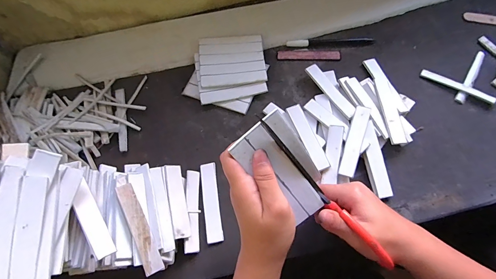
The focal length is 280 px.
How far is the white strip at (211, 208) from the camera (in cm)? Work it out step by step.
Edge pixels: (206, 163), (215, 243)
Actual size ≈ 11.1 cm
Size in the image = √((215 − 206)² + (243 − 163)²) = 81 px
Depth = focal length × actual size ÷ size in the image = 280 × 11.1 ÷ 81 = 38.4 cm
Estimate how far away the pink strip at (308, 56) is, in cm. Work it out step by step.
Edge pixels: (276, 55), (340, 55)
Actual size ≈ 11.1 cm
Size in the image = 340 − 276 = 64 px
Depth = focal length × actual size ÷ size in the image = 280 × 11.1 ÷ 64 = 48.6 cm
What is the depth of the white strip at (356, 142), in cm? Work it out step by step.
Edge pixels: (363, 106), (345, 176)
Actual size ≈ 10.1 cm
Size in the image = √((363 − 345)² + (176 − 106)²) = 72 px
Depth = focal length × actual size ÷ size in the image = 280 × 10.1 ÷ 72 = 39.3 cm
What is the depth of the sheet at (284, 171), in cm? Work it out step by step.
Edge pixels: (250, 128), (323, 206)
Actual size ≈ 10.7 cm
Size in the image = √((323 − 250)² + (206 − 128)²) = 107 px
Depth = focal length × actual size ÷ size in the image = 280 × 10.7 ÷ 107 = 28.0 cm
